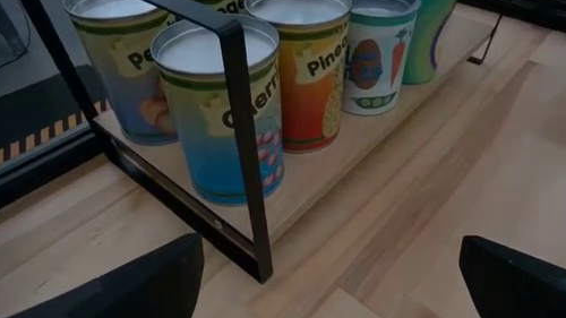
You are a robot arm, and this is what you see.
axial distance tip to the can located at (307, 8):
15.9 cm
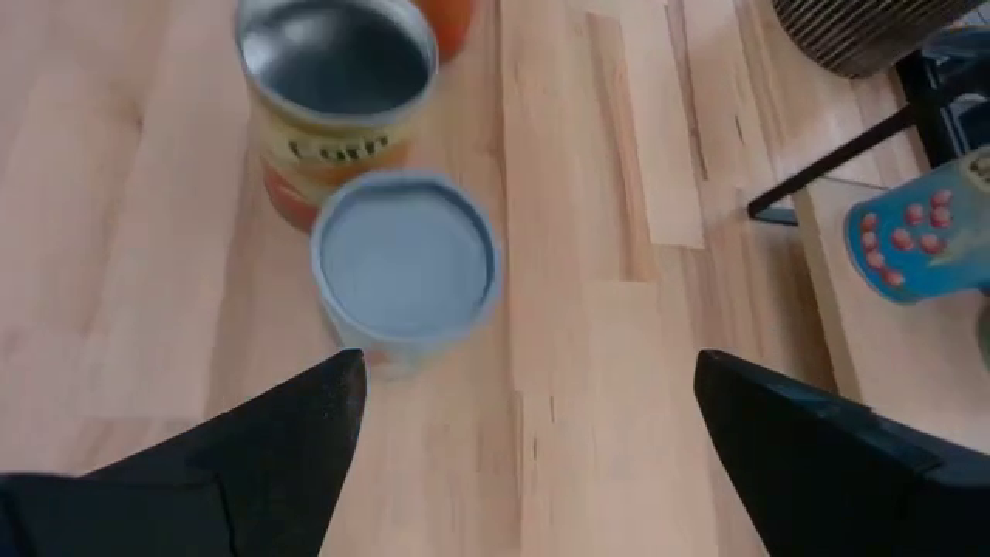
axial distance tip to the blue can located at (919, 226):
15.8 cm
